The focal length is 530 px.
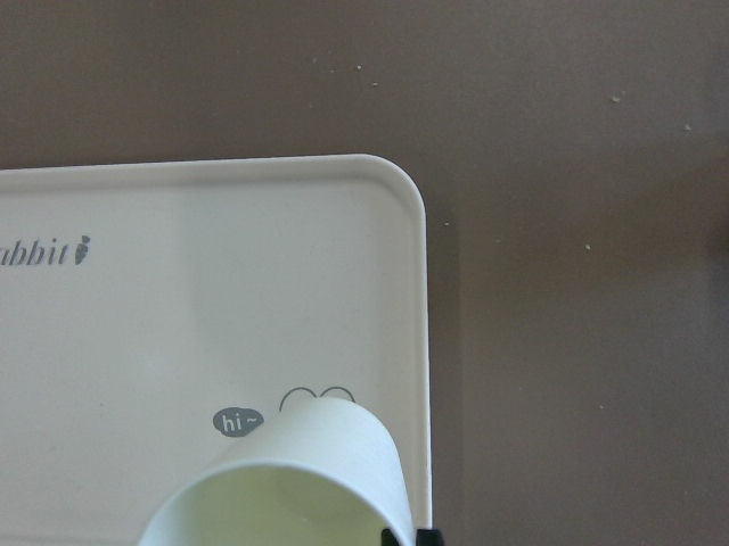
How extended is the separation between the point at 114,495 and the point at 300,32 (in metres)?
0.278

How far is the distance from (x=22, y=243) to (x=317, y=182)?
0.177 meters

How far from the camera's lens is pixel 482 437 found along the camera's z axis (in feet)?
0.895

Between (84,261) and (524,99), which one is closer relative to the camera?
(524,99)

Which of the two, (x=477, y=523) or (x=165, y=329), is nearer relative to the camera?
(x=477, y=523)

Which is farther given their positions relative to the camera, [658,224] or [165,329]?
[165,329]

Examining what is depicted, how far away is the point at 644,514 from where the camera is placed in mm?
263

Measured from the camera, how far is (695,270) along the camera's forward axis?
0.262 m

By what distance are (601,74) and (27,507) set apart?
1.296 feet

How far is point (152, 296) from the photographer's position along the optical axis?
0.965 feet

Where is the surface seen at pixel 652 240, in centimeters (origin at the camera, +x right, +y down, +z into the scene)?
(14.4, -1.6, 26.5)

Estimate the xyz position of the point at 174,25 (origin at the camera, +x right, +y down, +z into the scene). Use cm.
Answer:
(-10.8, -14.0, 29.9)

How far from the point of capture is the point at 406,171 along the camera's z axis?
0.281 meters

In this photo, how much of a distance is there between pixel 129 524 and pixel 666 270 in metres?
0.318

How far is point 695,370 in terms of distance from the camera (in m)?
0.261

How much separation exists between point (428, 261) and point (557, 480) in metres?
0.130

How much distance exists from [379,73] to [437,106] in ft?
0.120

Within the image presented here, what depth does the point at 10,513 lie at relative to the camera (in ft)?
0.987

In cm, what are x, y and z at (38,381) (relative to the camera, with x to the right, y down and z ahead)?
(-18.8, 6.3, 30.1)

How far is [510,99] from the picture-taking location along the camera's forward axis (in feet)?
0.903

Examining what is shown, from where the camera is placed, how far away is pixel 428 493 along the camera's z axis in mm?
271
